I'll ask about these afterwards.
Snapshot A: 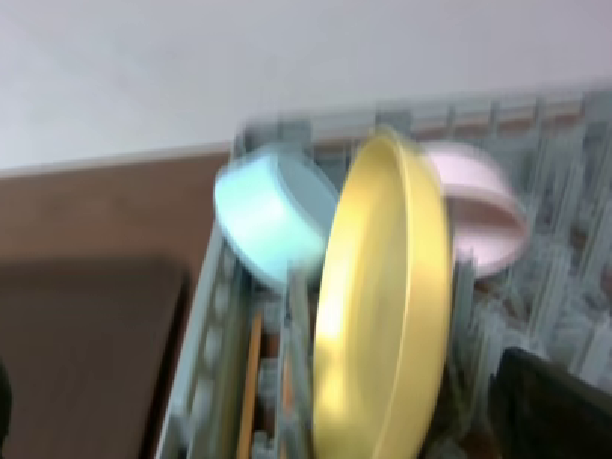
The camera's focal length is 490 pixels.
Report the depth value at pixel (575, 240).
About 44.2 cm
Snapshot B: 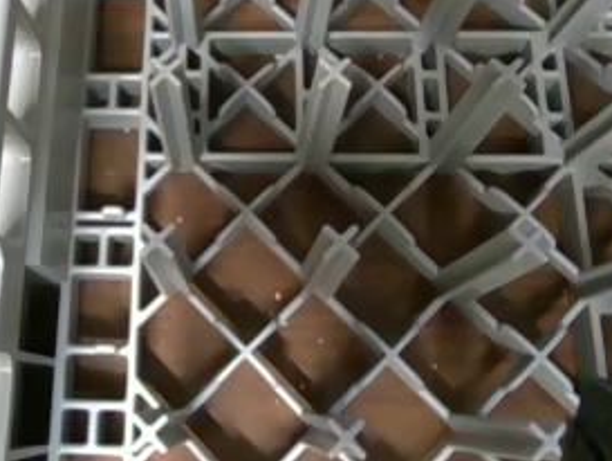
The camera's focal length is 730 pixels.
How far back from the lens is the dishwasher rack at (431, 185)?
About 31.1 cm
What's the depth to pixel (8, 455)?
About 22.9 cm
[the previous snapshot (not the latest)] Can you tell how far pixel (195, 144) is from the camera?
About 64.3 cm
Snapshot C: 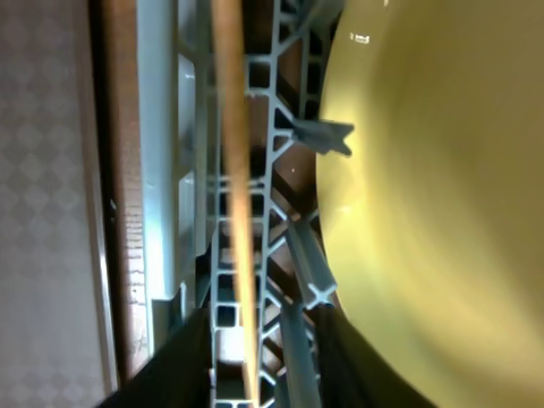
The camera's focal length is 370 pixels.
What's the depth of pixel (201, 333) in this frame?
About 7.8 cm
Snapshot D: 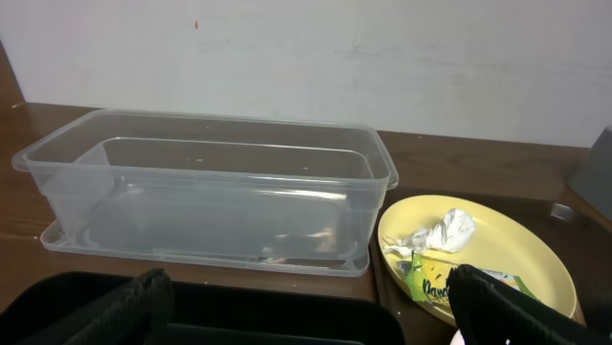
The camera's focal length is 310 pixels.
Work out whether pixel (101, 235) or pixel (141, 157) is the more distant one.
Pixel (141, 157)
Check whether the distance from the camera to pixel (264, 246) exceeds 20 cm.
Yep
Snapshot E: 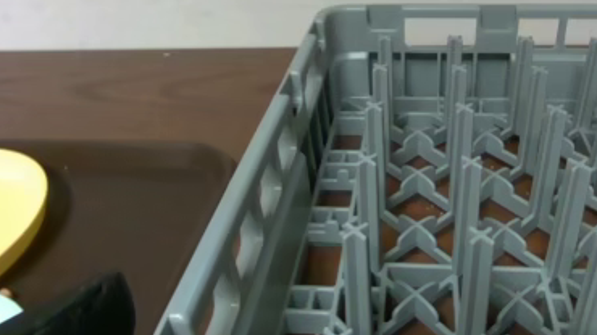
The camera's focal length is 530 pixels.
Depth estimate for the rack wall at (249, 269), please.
About 24.9 cm
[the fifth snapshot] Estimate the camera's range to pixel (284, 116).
About 30.1 cm
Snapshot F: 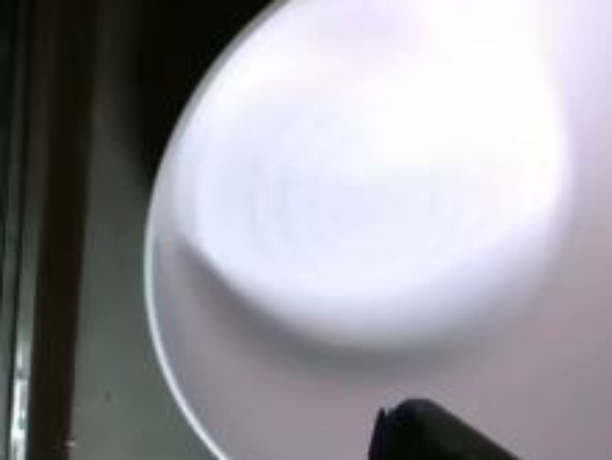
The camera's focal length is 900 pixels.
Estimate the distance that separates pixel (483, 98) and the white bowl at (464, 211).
About 2.8 cm
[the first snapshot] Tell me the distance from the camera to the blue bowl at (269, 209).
About 34.1 cm
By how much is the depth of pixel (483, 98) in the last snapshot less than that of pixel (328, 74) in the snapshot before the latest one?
20.2 cm
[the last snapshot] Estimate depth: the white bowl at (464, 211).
About 23.1 cm
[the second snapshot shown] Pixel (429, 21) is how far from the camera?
About 30.5 cm
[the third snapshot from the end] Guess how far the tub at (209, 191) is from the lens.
About 26.4 cm
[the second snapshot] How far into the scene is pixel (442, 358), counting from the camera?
About 30.0 cm
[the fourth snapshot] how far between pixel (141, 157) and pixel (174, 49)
About 25.6 cm
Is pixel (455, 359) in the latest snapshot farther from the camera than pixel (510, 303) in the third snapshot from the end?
Yep
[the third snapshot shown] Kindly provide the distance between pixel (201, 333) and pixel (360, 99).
About 14.5 cm
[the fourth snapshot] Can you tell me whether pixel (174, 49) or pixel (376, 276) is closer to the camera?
Pixel (376, 276)
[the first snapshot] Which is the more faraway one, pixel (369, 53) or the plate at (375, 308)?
Pixel (369, 53)
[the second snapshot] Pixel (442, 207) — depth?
About 31.0 cm
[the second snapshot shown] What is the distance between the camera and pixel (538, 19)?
About 32.2 cm
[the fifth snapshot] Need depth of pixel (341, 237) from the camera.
About 33.5 cm
